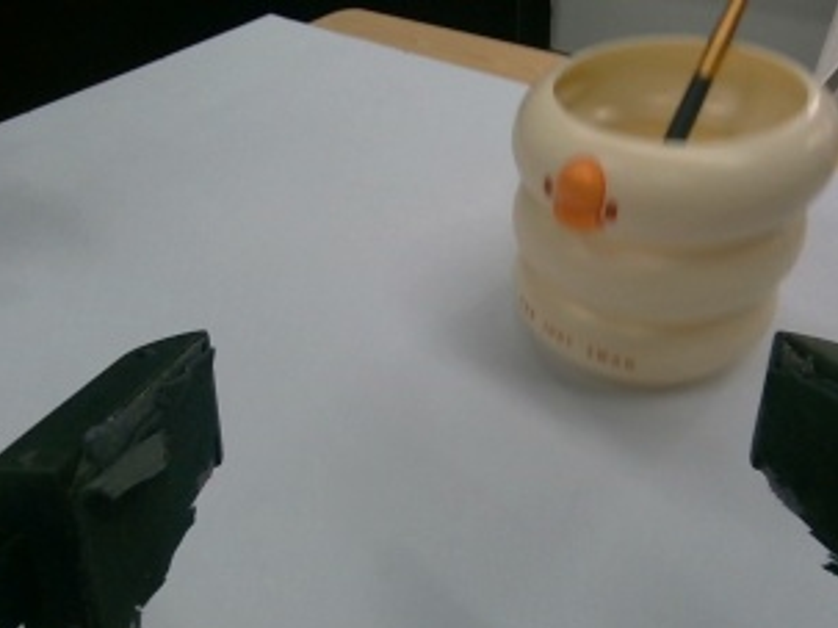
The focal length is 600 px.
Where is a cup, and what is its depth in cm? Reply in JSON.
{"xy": [662, 225], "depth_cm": 17.3}
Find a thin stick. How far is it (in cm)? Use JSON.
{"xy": [687, 117], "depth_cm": 21.2}
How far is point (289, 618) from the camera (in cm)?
18.5
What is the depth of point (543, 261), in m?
0.216
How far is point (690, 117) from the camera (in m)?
0.212
